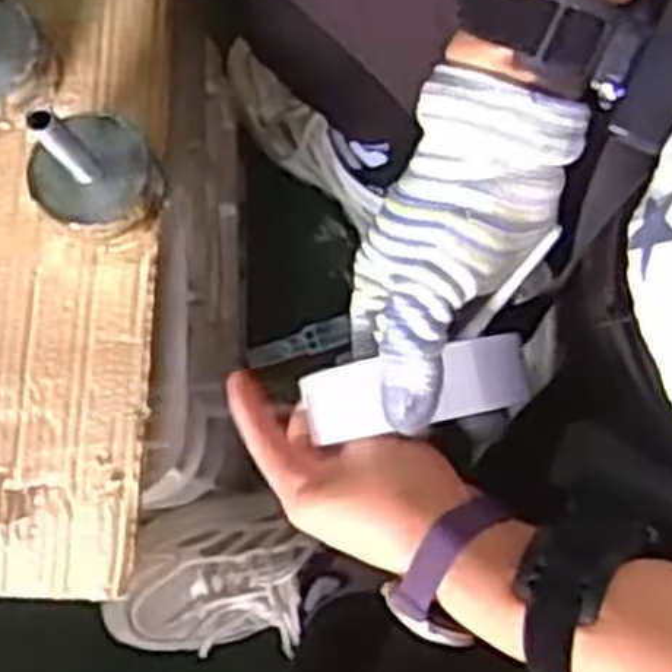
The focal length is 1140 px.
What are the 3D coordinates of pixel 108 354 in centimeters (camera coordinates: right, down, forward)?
(-12.1, 1.0, 61.1)

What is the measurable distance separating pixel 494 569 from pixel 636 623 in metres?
0.059

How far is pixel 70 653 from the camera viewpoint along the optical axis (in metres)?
0.860

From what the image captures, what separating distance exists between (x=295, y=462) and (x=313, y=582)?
231 mm

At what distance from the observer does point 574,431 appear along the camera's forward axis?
1.629 feet

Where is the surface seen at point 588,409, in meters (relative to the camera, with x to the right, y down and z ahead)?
(0.110, 0.032, 0.501)

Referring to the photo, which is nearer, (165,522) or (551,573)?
(551,573)

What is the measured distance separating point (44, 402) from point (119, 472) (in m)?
0.056

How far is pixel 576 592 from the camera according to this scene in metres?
0.443

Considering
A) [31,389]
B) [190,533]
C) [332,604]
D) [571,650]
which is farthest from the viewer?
[190,533]

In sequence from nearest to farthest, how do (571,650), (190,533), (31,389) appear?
(571,650)
(31,389)
(190,533)

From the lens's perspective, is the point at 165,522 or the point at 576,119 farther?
the point at 165,522

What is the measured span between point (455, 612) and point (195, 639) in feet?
1.222

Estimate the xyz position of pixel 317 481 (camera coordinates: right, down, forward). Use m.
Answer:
(-0.008, 0.065, 0.518)

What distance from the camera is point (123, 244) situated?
0.619 metres

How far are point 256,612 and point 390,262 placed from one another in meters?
0.381

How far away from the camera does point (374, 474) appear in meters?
0.503

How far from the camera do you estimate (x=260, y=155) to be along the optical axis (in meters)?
0.973

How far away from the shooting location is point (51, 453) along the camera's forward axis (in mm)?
602

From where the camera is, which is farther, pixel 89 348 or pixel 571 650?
pixel 89 348

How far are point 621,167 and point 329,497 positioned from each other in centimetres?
19.4

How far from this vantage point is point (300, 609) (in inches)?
29.72

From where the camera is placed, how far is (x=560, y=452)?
19.42 inches
